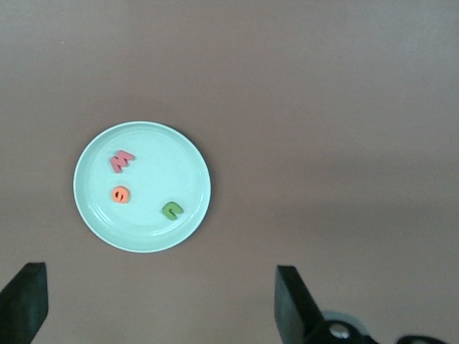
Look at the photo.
What would you say the width of the blue plate at (166, 172) is, in metres? Roughly is fine. Answer in JSON.
=> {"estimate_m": 0.20}
